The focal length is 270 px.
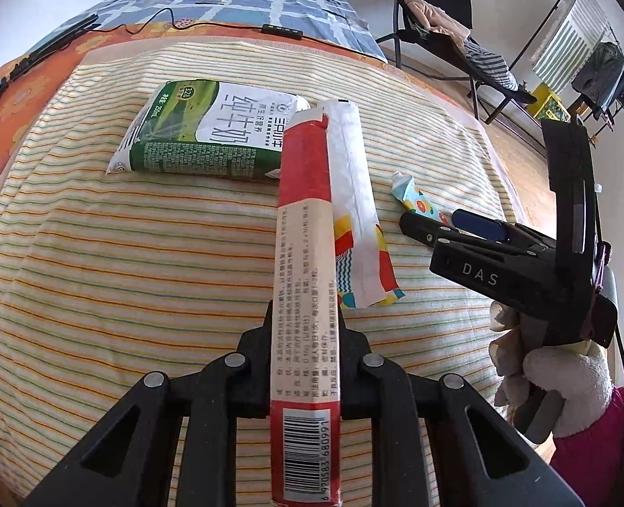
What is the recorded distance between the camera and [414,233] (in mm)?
189

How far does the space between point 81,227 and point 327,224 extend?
156 mm

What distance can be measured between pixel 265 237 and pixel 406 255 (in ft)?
0.337

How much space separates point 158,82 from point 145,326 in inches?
8.32

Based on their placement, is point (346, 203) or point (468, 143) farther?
point (468, 143)

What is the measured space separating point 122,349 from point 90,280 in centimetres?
4.5

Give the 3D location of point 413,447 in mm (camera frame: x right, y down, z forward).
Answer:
(22, 42, 43)

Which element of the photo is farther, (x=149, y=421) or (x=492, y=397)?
(x=492, y=397)

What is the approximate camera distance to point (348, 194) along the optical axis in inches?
6.68

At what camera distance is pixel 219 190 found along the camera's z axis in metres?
0.160

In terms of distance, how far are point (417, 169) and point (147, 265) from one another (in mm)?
237

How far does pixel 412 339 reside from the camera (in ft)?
0.537

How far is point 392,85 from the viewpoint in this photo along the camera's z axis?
0.287 metres

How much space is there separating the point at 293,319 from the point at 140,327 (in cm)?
10.3

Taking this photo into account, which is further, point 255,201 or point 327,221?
point 255,201

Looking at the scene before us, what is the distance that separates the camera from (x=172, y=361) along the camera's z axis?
11.5cm

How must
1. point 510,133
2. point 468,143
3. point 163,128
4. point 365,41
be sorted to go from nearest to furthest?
1. point 163,128
2. point 468,143
3. point 365,41
4. point 510,133

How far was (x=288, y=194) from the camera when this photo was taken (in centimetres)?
8.0

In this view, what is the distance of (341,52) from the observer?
0.343 meters

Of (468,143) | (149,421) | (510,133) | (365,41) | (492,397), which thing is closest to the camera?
(149,421)

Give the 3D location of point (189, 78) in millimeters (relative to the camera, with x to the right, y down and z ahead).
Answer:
(-114, -163, 190)

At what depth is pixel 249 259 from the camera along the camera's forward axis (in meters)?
0.150

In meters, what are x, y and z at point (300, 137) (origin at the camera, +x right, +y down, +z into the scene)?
(-0.004, -0.041, 0.088)
